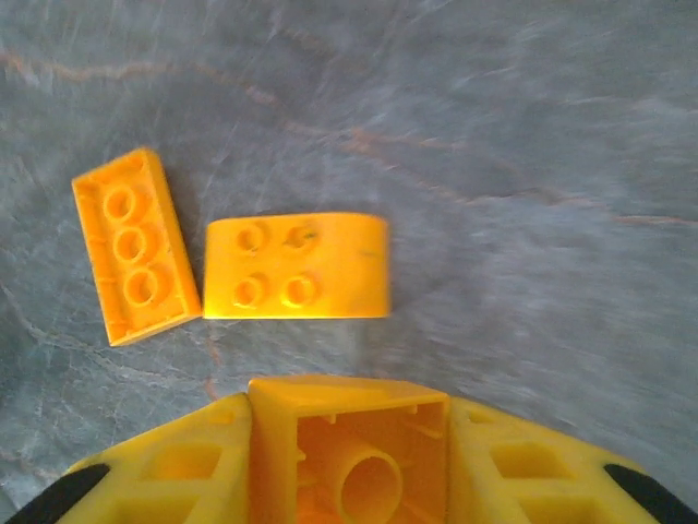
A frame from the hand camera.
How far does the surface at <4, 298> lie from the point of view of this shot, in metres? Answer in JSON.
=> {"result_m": 0.172}
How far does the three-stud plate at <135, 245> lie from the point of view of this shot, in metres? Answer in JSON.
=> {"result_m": 0.155}
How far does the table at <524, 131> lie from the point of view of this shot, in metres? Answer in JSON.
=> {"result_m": 0.139}
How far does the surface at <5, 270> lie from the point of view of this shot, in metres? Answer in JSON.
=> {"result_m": 0.173}
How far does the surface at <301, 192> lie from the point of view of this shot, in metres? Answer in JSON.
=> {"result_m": 0.152}
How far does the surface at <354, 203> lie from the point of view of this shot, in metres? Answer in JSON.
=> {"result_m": 0.147}
